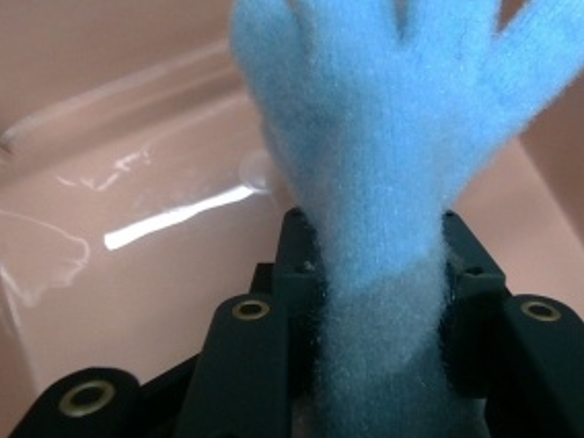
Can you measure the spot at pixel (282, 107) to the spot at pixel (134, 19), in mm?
Roughly 80 mm.
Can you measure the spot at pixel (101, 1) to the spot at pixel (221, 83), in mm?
Roughly 45 mm.
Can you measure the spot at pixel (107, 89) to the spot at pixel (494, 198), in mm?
Roughly 141 mm.
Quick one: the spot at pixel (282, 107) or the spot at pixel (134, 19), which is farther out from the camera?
The spot at pixel (134, 19) is further.
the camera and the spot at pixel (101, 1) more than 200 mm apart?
no
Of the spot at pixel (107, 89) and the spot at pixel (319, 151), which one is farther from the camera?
The spot at pixel (107, 89).
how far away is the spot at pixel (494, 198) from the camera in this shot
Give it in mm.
It's roughly 152 mm from the lens.
